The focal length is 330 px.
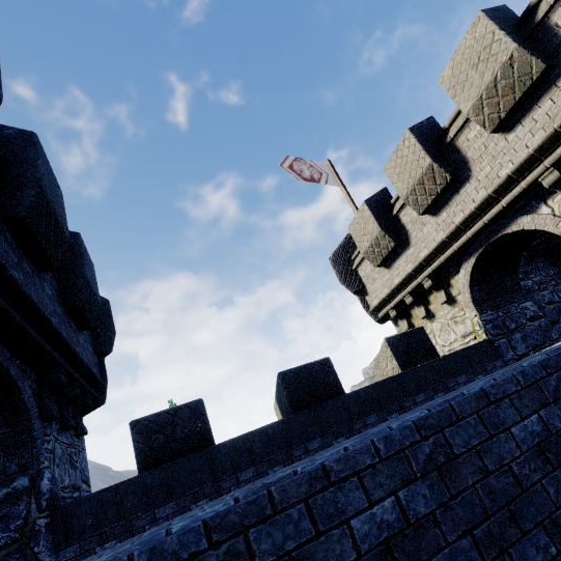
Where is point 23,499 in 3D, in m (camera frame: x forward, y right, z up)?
(4.72, -3.66, -3.14)

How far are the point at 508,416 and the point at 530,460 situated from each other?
1.33 ft

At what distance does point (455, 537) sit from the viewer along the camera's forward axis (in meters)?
2.43

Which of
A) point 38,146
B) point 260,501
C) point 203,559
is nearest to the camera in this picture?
point 203,559

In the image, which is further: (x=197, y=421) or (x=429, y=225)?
(x=429, y=225)

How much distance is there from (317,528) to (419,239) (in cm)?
866

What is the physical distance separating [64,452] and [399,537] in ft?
21.6

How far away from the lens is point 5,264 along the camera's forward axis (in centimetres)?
429

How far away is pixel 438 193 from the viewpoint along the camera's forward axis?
27.4 ft

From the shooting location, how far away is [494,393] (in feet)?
10.5

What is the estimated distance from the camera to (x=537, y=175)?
6539mm

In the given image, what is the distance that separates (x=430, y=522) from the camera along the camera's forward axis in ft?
8.05

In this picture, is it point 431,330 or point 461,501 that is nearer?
point 461,501

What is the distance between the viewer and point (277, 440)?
5888mm

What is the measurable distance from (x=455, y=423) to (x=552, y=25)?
286 inches

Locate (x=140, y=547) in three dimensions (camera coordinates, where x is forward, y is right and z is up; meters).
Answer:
(2.05, -0.88, -1.70)

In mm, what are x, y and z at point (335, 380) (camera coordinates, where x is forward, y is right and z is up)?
(7418, 1277, -2291)

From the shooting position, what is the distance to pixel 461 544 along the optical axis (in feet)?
7.92

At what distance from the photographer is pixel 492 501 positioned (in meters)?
2.64

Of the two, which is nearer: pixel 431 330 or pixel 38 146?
pixel 38 146

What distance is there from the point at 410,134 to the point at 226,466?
8616 mm

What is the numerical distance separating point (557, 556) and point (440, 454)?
119 centimetres

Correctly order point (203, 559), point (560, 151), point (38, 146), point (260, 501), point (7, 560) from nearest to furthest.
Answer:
point (203, 559)
point (260, 501)
point (7, 560)
point (38, 146)
point (560, 151)
